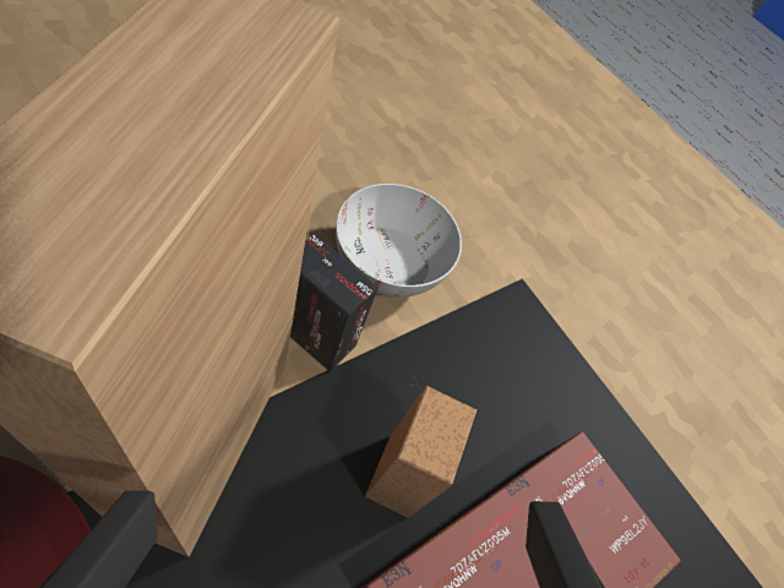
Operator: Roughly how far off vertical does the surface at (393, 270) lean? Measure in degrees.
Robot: 90
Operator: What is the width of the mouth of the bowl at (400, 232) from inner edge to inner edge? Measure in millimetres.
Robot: 80
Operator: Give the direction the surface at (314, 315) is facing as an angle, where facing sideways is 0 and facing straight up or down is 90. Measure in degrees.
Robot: 0
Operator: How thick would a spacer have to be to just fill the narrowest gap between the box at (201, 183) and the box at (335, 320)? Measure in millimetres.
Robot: 16
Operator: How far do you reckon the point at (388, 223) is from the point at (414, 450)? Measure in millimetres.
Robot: 194
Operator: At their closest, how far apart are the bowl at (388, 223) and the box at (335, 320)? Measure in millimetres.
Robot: 22
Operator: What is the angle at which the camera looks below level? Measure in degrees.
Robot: 56
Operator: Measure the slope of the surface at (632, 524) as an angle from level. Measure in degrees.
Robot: 0
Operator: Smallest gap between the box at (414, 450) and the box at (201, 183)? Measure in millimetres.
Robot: 71
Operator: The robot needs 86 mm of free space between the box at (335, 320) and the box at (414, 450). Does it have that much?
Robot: Nope.
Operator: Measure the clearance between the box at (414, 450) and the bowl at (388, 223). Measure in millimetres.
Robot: 79
